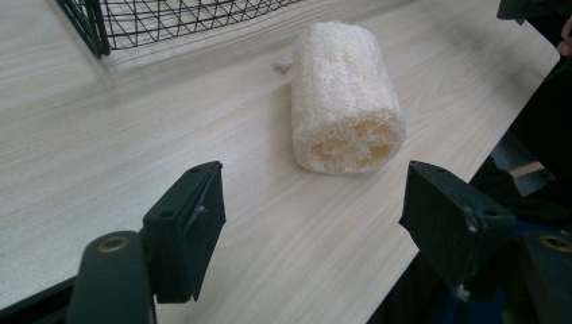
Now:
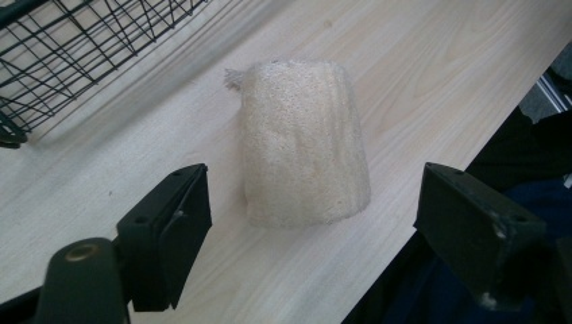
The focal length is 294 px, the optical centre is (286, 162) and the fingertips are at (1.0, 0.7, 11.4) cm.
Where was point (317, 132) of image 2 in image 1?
[363, 57]
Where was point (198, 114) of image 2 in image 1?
[248, 81]
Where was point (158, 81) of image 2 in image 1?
[219, 53]
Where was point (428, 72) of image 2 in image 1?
[426, 98]
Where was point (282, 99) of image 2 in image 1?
[333, 38]
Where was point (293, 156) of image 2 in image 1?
[343, 72]
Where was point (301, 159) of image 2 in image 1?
[351, 73]
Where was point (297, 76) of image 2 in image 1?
[343, 27]
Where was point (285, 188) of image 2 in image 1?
[338, 90]
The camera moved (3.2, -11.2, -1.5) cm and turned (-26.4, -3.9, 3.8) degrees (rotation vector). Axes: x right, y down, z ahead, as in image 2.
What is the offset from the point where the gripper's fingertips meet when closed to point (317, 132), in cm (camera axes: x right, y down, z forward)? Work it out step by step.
Same point in image 1: (363, 57)
Lens distortion: small
Without the rotation = (363, 57) rotated by (26.4, 3.9, -3.8) degrees = (402, -158)
Parallax in y = -158 - 132 = -290 px
Pixels from centre = -158 - 162 = -320 px
Depth = (focal length * move down - pixels from centre * move ahead) / parallax = (294 * (-11.2) - (-320) * (-1.5)) / (-290) = (-3292.8 - 480) / (-290) = -3772.8 / (-290) = 13.0 cm
Right of the camera = (x - centre x) * depth / focal length = (317 - 286) * 13.0 / 294 = 1.4 cm
Down from the camera = (y - centre y) * depth / focal length = (132 - 162) * 13.0 / 294 = -1.3 cm
Offset = (right, down, depth) - fingertips = (1.4, -1.3, 13.0) - (1.0, 0.7, 11.4) = (0.4, -2.0, 1.6) cm
Between the fingers? no
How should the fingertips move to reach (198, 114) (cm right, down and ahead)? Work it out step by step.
Same point in image 1: (248, 81)
Lens distortion: small
Without the rotation = (248, 81) rotated by (26.4, 3.9, -3.8) degrees = (248, -96)
Parallax in y = -96 - 114 = -210 px
Pixels from centre = -96 - 162 = -258 px
Depth = (focal length * move down - pixels from centre * move ahead) / parallax = (294 * (-11.2) - (-258) * (-1.5)) / (-210) = (-3292.8 - 387) / (-210) = -3679.8 / (-210) = 17.5 cm
Right of the camera = (x - centre x) * depth / focal length = (198 - 286) * 17.5 / 294 = -5.2 cm
Down from the camera = (y - centre y) * depth / focal length = (114 - 162) * 17.5 / 294 = -2.9 cm
Offset = (right, down, depth) - fingertips = (-5.2, -2.9, 17.5) - (1.0, 0.7, 11.4) = (-6.2, -3.6, 6.1) cm
Between the fingers? no
